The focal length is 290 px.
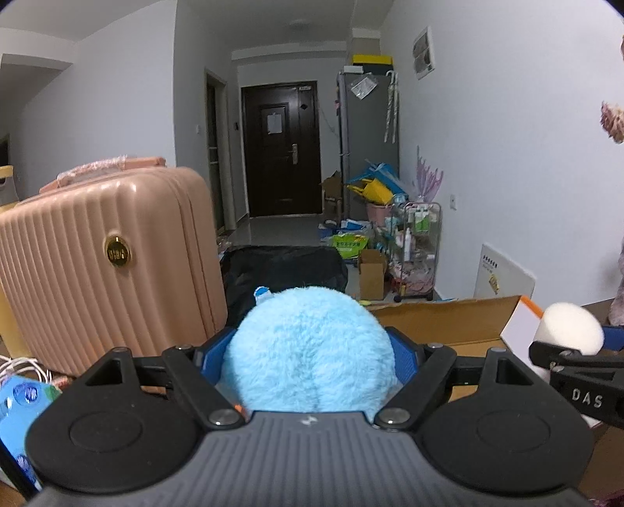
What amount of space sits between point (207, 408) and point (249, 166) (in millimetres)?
4598

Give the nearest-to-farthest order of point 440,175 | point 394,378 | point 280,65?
point 394,378, point 440,175, point 280,65

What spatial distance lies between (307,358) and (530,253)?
1113 mm

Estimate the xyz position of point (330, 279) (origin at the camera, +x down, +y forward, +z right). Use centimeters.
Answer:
(6.5, 102.2, 7.0)

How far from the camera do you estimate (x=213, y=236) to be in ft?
1.071

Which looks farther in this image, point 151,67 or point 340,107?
point 340,107

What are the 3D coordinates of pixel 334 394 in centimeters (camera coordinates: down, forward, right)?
(5.1, 10.3, 0.9)

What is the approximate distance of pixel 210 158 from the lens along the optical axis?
3215 mm

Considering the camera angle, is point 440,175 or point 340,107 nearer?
point 440,175

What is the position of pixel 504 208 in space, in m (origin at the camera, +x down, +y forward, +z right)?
(-0.218, 1.019, 0.816)

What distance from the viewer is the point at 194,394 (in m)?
0.069

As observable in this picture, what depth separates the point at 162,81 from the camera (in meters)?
1.907

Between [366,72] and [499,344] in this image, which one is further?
[366,72]

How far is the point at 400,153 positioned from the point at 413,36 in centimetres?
113.0

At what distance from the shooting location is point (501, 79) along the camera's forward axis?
83.7cm

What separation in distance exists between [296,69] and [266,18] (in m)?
1.268

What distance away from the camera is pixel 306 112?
4019mm

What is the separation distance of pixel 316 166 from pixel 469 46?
3.421 meters

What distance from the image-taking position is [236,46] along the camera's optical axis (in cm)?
327.9

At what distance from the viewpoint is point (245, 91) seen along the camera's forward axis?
387.3 centimetres

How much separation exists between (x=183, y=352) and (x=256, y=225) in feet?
13.656

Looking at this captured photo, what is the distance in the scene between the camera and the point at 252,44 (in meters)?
3.273

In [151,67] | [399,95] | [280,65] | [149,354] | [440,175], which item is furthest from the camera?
[280,65]
